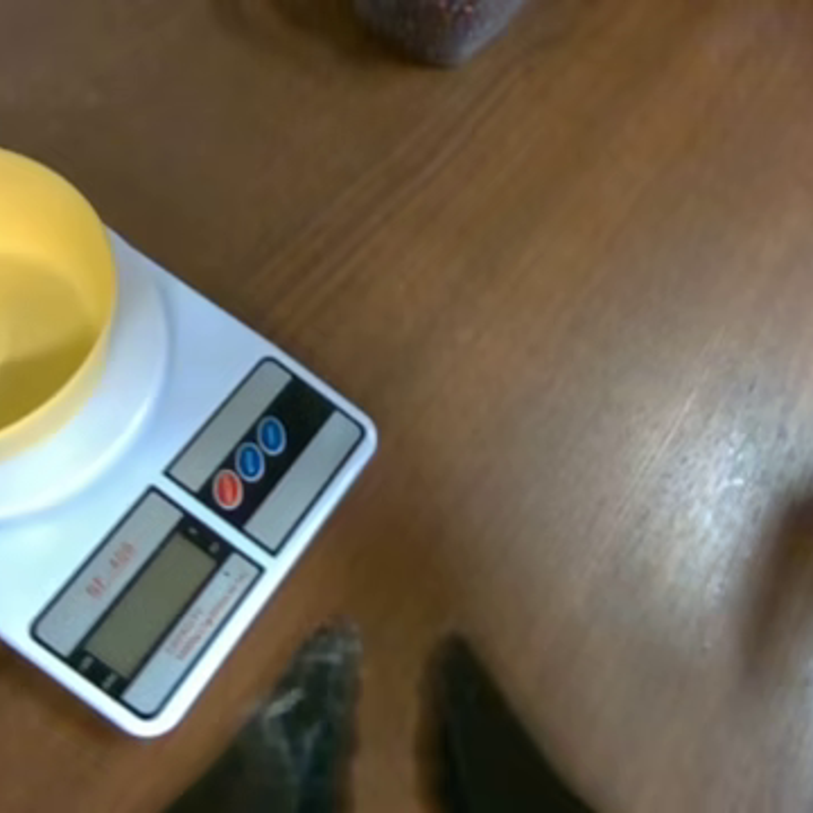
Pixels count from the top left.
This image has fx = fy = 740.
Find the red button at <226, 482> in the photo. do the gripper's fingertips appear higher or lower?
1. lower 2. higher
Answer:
1
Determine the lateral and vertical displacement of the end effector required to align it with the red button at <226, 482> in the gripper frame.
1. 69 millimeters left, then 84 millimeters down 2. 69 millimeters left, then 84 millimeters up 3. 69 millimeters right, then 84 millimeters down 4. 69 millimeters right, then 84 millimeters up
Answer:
1
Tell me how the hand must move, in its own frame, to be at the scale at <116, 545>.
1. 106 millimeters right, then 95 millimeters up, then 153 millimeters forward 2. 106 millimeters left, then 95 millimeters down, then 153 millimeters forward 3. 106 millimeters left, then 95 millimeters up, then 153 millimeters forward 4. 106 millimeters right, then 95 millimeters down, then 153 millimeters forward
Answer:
2
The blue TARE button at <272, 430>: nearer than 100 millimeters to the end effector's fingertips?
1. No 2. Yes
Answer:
1
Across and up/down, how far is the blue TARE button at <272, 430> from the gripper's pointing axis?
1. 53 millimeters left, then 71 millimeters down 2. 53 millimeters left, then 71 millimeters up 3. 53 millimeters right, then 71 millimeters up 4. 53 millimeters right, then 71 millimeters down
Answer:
1
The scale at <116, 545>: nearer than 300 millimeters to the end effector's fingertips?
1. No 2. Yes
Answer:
2
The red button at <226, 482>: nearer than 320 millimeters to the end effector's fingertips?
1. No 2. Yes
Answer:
2
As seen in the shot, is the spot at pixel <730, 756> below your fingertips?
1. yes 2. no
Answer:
1
